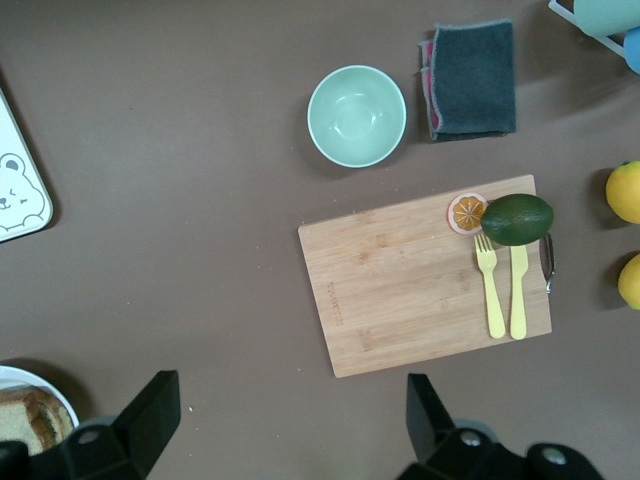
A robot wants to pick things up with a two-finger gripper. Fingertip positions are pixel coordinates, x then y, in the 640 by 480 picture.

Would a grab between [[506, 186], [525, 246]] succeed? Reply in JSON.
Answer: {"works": true}

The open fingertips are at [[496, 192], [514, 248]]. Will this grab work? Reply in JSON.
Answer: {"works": true}

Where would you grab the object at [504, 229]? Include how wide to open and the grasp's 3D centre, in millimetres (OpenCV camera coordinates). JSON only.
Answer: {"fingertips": [[501, 188], [525, 247]], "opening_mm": 86, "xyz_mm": [249, -31, 501]}

